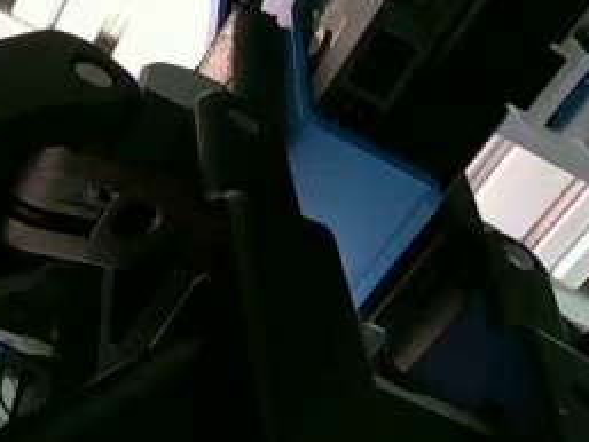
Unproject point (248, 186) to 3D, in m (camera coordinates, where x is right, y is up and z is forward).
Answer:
(-0.005, 0.004, 0.101)

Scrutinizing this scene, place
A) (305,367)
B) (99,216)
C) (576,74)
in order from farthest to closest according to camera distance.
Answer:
(576,74) → (99,216) → (305,367)

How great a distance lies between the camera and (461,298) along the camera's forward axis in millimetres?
121

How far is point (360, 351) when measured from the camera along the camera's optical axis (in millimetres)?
85

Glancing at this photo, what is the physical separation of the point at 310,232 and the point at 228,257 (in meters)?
0.011

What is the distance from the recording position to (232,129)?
111 millimetres

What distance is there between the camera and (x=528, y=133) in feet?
1.181

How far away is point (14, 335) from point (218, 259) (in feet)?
3.890

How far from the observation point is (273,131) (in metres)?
0.117

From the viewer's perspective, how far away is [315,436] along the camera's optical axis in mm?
73

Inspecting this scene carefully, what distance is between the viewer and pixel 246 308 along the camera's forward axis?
0.271 feet

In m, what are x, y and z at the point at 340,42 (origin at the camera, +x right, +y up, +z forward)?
(0.007, 0.027, 0.136)

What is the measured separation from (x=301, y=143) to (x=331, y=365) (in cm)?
5.5

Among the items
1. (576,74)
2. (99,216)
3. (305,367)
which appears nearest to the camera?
(305,367)

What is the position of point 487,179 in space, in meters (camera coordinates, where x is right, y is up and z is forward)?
(0.080, 0.017, 0.379)

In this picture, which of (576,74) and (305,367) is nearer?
(305,367)

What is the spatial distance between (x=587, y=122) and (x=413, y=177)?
9.57 inches

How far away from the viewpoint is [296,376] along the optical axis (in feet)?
0.256

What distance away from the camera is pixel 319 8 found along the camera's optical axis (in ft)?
0.505

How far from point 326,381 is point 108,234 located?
4.2 centimetres
